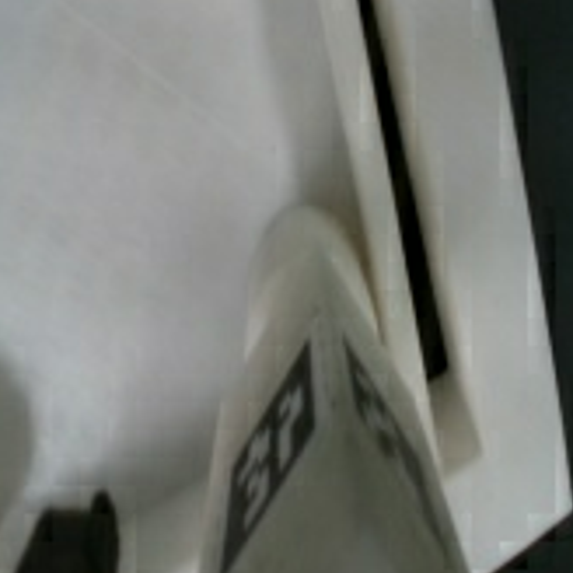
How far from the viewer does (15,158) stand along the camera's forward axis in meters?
0.150

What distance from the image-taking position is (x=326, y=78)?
14.8 centimetres

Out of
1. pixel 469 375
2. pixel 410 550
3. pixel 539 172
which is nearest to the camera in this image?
pixel 410 550

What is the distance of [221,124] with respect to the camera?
15.0 centimetres

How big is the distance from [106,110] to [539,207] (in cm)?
12.2

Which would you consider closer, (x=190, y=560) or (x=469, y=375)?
(x=469, y=375)

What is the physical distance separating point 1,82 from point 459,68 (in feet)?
0.380

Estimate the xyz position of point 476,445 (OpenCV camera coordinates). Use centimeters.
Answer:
(4.8, 2.3, 13.8)

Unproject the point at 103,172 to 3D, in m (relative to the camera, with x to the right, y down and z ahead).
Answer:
(-0.050, -0.017, 0.151)

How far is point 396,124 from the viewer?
14.7cm

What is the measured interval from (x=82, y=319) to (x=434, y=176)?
9.9cm

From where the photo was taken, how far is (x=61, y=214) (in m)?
0.153

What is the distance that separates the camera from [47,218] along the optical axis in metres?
0.153

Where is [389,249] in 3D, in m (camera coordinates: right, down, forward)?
(0.025, -0.005, 0.131)

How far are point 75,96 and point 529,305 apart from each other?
4.71 inches

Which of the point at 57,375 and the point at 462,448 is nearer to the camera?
the point at 462,448

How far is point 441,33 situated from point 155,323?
9.0 cm

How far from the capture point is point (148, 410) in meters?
0.164

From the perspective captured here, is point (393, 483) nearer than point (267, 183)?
Yes

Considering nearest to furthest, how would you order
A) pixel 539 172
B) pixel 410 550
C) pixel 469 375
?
pixel 410 550 → pixel 469 375 → pixel 539 172

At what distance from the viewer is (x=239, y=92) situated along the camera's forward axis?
0.148 meters

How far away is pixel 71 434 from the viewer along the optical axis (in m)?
0.164

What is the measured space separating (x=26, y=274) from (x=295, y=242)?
0.245ft
